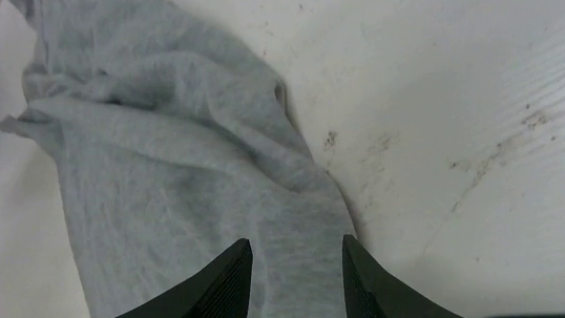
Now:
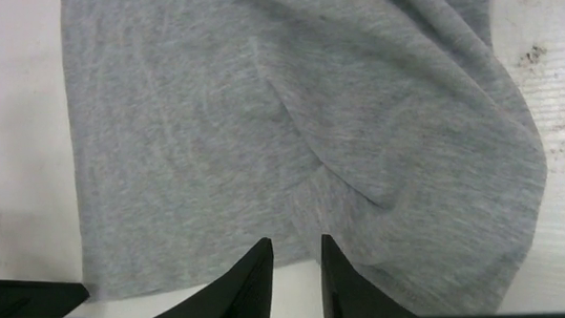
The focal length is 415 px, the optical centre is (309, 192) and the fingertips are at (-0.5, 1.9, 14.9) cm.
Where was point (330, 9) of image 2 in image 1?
[184, 158]
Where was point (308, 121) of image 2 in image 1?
[202, 240]
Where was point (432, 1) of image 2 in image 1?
[241, 131]
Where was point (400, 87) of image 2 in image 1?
[248, 196]
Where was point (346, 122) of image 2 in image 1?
[228, 232]
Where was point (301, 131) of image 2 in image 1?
[200, 250]
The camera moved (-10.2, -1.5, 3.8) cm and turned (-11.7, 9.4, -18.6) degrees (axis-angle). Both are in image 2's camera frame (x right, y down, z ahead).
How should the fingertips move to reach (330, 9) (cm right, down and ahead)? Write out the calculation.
Match in image 1: (184, 158)
Lens distortion: small
With the camera's turn undone = (184, 158) rotated by (11.7, -9.4, 18.6) degrees = (132, 11)
Shift in x = 132 - 330 = -198 px
Pixels from centre = 132 - 309 = -177 px
Depth = (focal length * move right - pixels from centre * move ahead) / shift = (415 * (-10.2) - (-177) * 3.8) / (-198) = (-4233 - (-672.6)) / (-198) = -3560.4 / (-198) = 18.0 cm
Right of the camera = (x - centre x) * depth / focal length = (330 - 309) * 18.0 / 415 = 0.9 cm
Down from the camera = (y - centre y) * depth / focal length = (9 - 192) * 18.0 / 415 = -7.9 cm
Offset = (right, down, depth) - fingertips = (0.9, -7.9, 18.0) - (-0.5, 1.9, 14.9) = (1.4, -9.8, 3.1) cm
Is that point where the fingertips would close? no
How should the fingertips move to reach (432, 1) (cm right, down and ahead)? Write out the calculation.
Match in image 1: (241, 131)
Lens distortion: small
With the camera's turn undone = (241, 131) rotated by (11.7, -9.4, 18.6) degrees = (204, 5)
Shift in x = 204 - 432 = -228 px
Pixels from centre = 204 - 309 = -105 px
Depth = (focal length * move right - pixels from centre * move ahead) / shift = (415 * (-10.2) - (-105) * 3.8) / (-228) = (-4233 - (-399)) / (-228) = -3834 / (-228) = 16.8 cm
Right of the camera = (x - centre x) * depth / focal length = (432 - 309) * 16.8 / 415 = 5.0 cm
Down from the camera = (y - centre y) * depth / focal length = (1 - 192) * 16.8 / 415 = -7.7 cm
Offset = (right, down, depth) - fingertips = (5.0, -7.7, 16.8) - (-0.5, 1.9, 14.9) = (5.5, -9.6, 1.9) cm
Is that point where the fingertips would close? no
